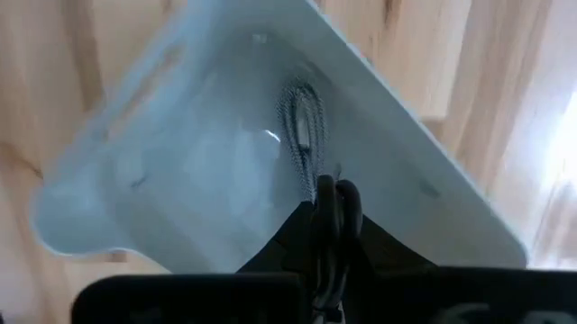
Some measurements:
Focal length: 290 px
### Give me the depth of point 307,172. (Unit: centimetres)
around 19.3 centimetres

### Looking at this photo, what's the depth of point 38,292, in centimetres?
around 22.2 centimetres

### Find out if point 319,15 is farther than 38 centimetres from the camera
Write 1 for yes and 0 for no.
0

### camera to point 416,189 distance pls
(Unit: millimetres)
around 209 millimetres

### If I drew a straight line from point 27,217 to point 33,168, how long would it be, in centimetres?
around 3.8 centimetres

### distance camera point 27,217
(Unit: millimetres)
around 201 millimetres

